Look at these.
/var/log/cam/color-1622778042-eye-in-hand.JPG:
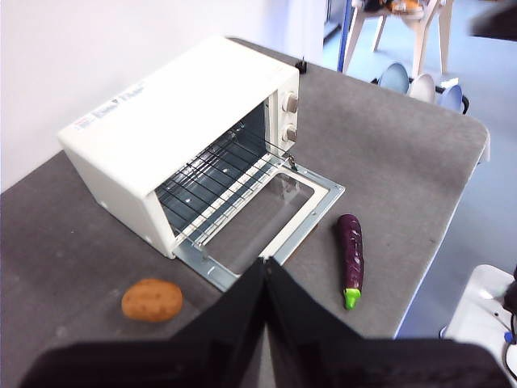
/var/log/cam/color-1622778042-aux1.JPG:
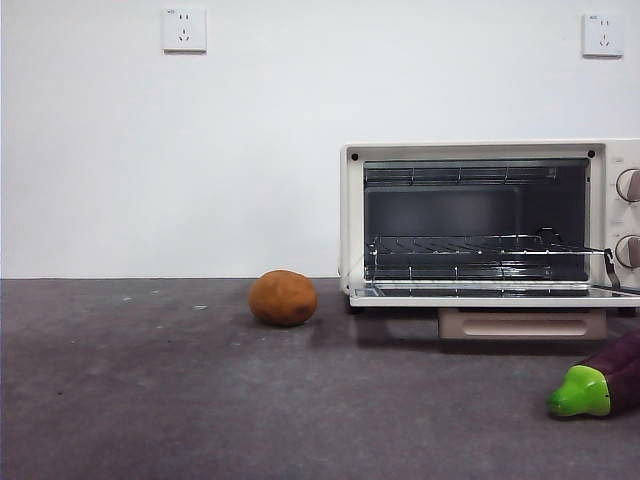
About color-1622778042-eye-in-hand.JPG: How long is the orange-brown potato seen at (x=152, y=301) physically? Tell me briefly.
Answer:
About 3.7 inches.
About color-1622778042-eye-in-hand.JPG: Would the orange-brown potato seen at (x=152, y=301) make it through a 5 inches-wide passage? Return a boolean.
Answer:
True
